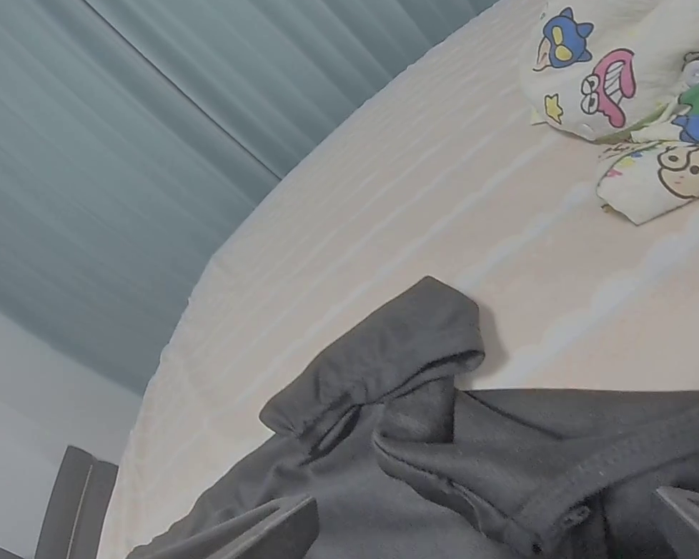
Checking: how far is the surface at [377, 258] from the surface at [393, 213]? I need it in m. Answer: around 0.062 metres
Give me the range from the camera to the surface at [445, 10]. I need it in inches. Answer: around 46.8 inches
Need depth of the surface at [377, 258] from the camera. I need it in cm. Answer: around 32.8 centimetres
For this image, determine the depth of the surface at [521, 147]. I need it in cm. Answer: around 26.6 centimetres
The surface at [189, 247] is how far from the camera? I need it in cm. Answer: around 172.4 centimetres
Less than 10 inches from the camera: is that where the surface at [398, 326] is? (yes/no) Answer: yes
